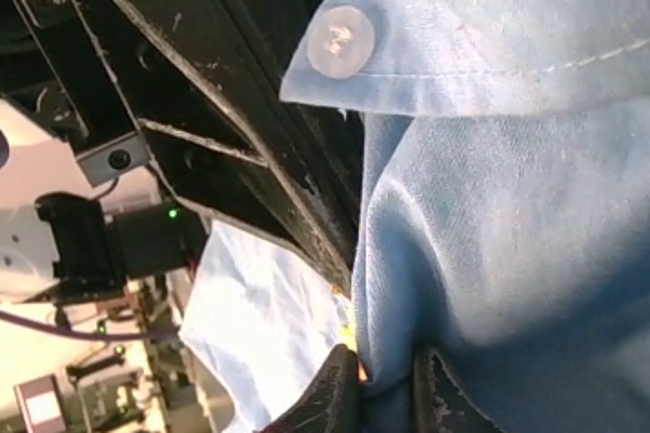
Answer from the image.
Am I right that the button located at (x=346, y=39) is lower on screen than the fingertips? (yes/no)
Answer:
No.
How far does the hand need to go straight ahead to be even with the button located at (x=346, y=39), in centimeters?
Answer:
2.2 cm.
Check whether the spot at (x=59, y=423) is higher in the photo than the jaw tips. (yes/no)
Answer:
No.
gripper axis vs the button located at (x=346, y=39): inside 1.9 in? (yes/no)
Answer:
No.
